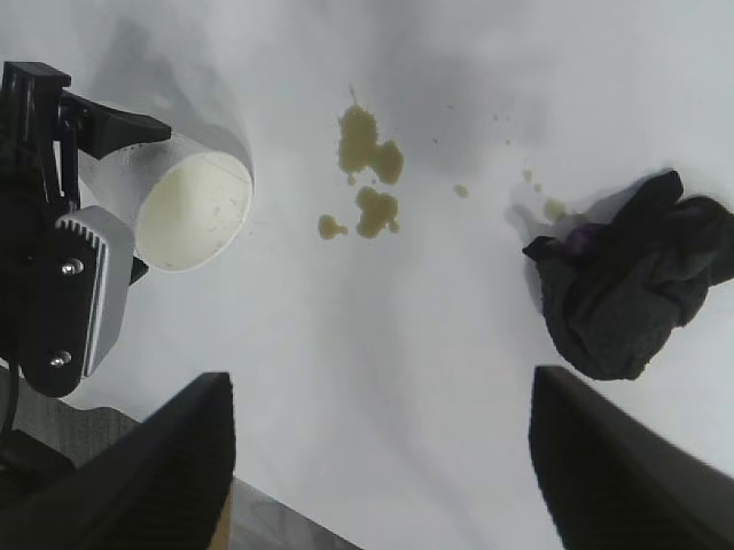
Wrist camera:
For this photo, is point column 301, row 196 or point column 509, row 34 closer to the camera?

point column 509, row 34

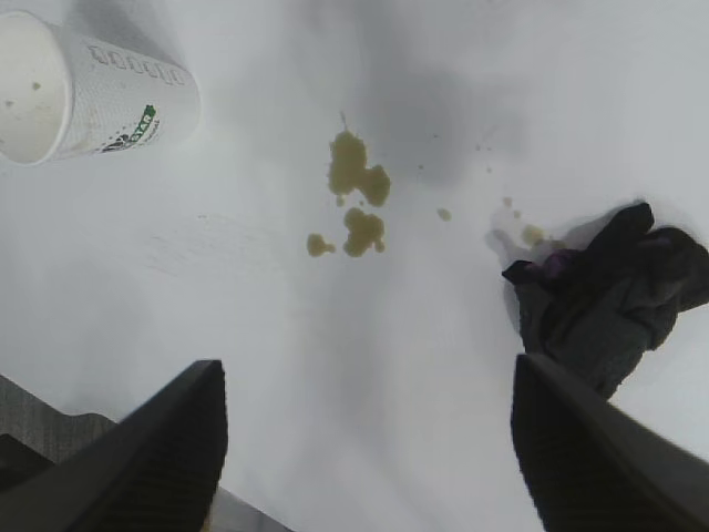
For this photo, is point column 151, row 492 or point column 253, row 439 closer to the camera?

point column 151, row 492

